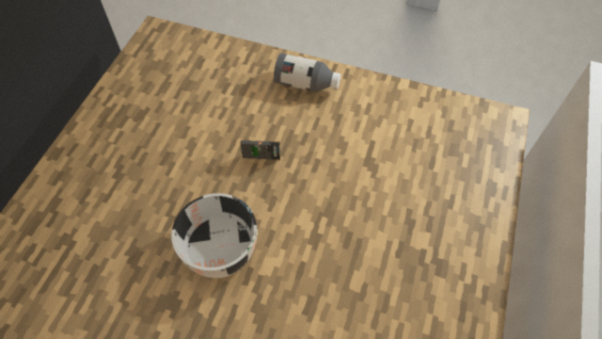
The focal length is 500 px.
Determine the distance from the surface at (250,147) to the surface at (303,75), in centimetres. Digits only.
19
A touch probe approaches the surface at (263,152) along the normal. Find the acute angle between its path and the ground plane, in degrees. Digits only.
0
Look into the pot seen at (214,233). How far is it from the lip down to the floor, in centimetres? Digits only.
6
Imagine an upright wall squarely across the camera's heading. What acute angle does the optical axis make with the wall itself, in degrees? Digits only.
33
